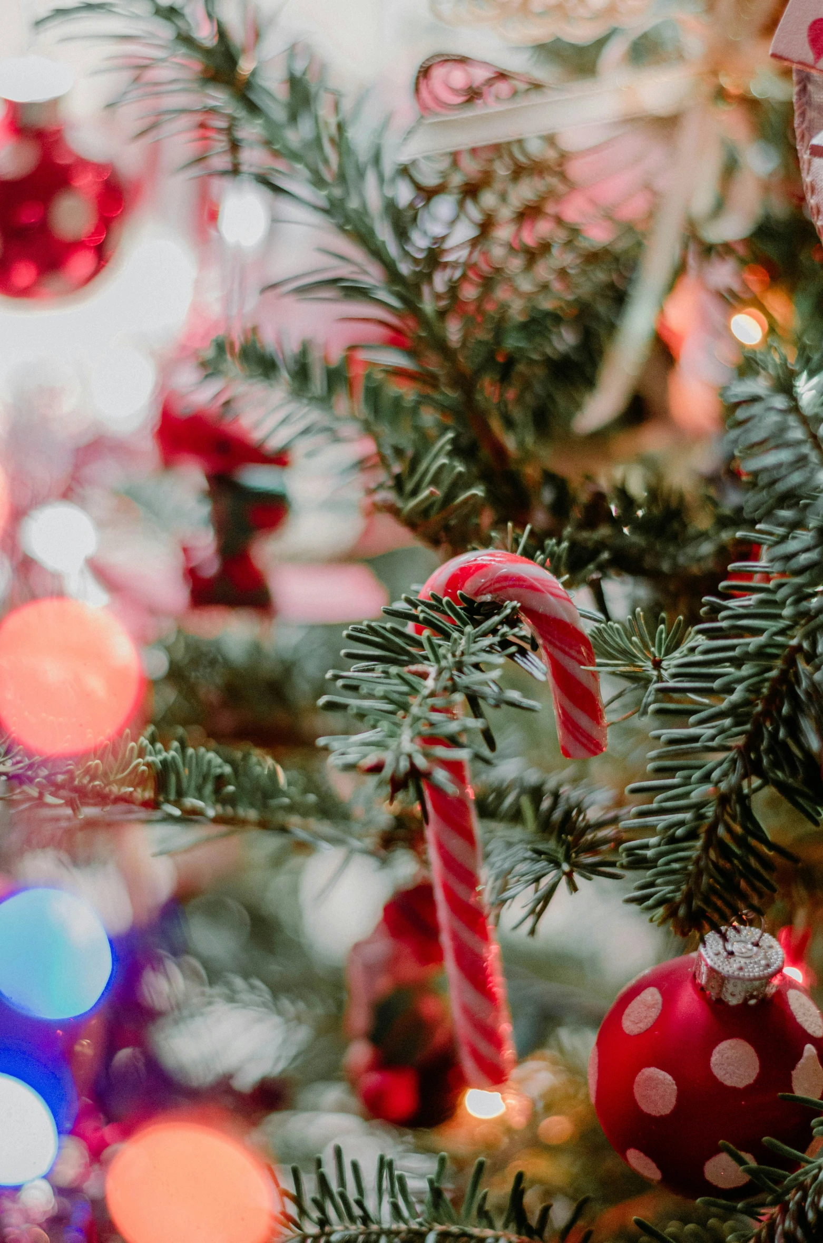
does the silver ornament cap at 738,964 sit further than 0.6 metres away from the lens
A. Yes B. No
B.
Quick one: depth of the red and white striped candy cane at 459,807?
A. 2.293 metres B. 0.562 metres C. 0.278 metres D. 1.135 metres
C.
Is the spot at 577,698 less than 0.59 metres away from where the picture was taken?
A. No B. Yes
B.
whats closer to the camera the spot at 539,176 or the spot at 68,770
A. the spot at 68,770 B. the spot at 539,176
A.
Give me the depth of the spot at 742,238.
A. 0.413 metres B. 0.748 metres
A.
